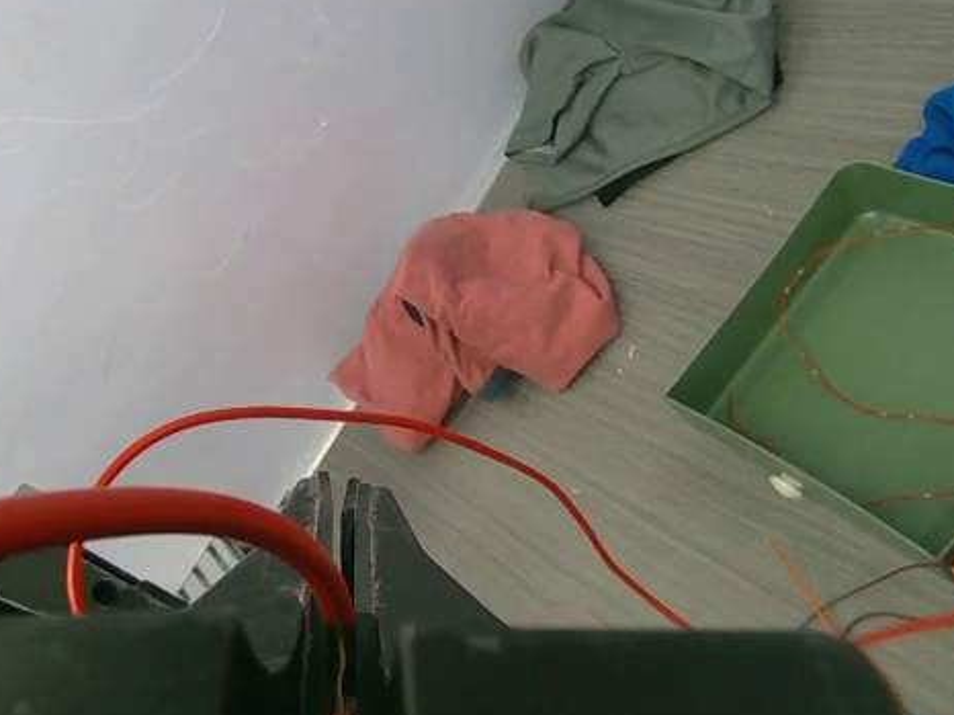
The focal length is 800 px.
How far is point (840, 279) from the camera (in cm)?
54.8
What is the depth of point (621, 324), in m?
0.65
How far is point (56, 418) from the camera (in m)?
0.73
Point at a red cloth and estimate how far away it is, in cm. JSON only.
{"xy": [506, 287], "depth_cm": 65.1}
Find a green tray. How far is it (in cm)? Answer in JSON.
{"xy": [905, 318], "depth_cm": 51.2}
